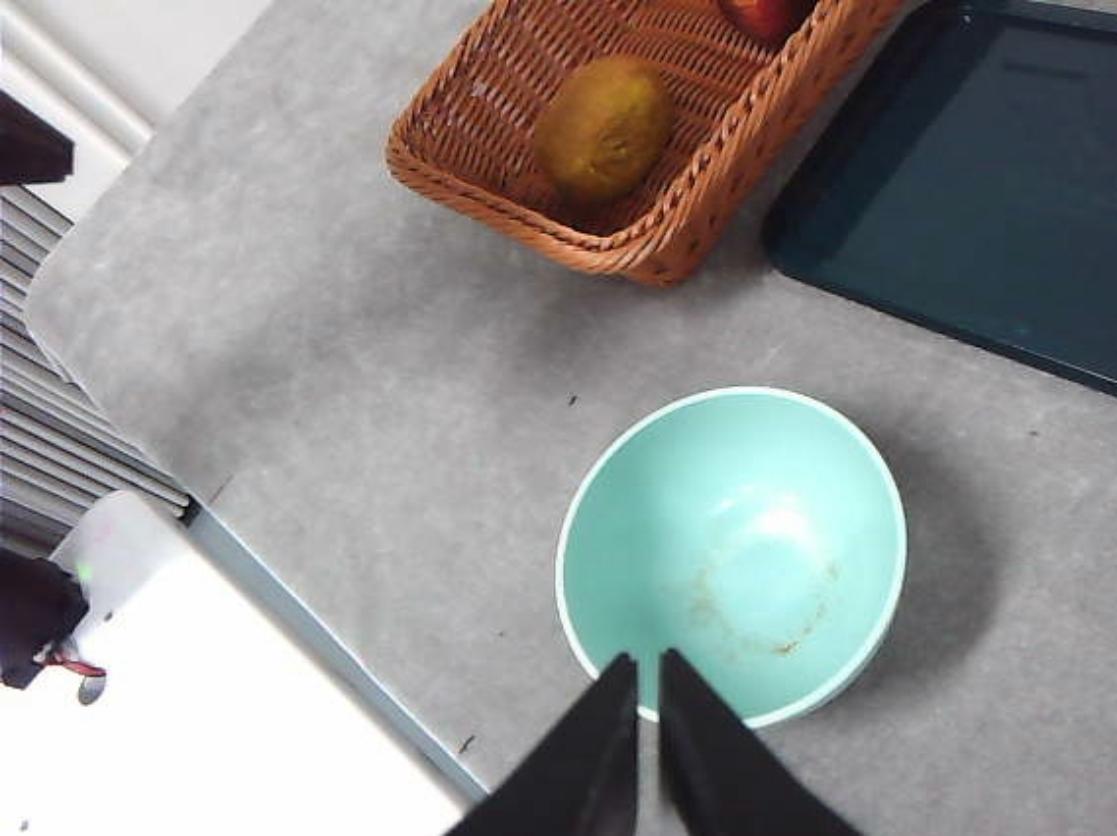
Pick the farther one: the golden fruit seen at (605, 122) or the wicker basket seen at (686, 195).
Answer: I'd go with the golden fruit.
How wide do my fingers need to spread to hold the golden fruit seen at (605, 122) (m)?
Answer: Maybe 0.056 meters.
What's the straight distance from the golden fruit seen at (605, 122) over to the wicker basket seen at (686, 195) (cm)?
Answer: Looks like 8.2 centimeters.
